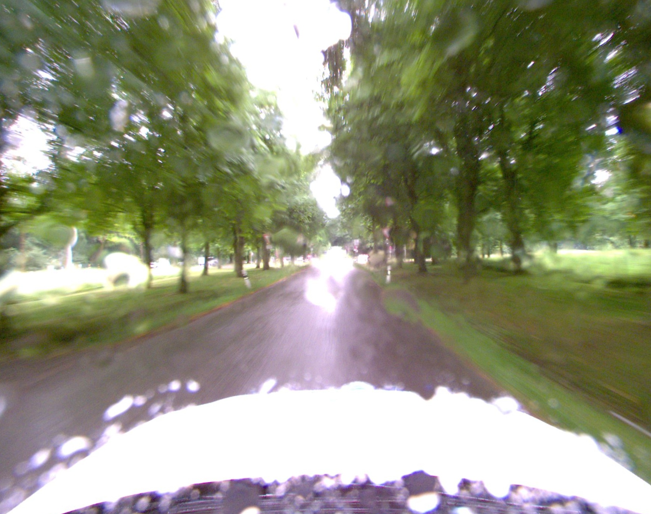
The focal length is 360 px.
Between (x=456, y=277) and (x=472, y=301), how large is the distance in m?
8.57

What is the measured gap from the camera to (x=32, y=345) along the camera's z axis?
727 centimetres

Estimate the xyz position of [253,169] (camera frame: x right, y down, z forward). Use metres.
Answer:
(-2.83, -3.41, 14.36)

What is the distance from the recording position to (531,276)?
1874 cm

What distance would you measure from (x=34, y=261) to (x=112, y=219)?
2815 inches

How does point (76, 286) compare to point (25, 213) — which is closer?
point (25, 213)

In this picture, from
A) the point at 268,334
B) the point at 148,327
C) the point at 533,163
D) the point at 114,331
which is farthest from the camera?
the point at 533,163

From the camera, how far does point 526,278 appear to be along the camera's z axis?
1853 centimetres

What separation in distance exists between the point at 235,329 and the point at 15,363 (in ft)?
11.8

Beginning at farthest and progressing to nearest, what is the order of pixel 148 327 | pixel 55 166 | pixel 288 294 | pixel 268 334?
pixel 55 166
pixel 288 294
pixel 148 327
pixel 268 334

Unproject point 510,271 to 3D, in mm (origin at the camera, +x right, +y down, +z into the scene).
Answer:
(11490, 885, 22246)

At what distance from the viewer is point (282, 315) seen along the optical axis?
9477 mm

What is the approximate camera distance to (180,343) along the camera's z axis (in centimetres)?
693

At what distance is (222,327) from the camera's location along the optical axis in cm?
812

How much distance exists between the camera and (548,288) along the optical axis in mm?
14099

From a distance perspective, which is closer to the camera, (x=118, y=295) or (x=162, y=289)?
(x=118, y=295)

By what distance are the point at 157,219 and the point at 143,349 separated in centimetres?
2021

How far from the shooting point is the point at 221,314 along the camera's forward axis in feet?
33.4

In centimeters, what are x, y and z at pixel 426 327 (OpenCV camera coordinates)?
(213, 146, 761)

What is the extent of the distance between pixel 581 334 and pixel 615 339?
589 mm

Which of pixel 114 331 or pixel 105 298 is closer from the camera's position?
pixel 114 331

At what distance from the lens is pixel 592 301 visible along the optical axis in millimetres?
10435

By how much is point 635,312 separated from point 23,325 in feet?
46.2
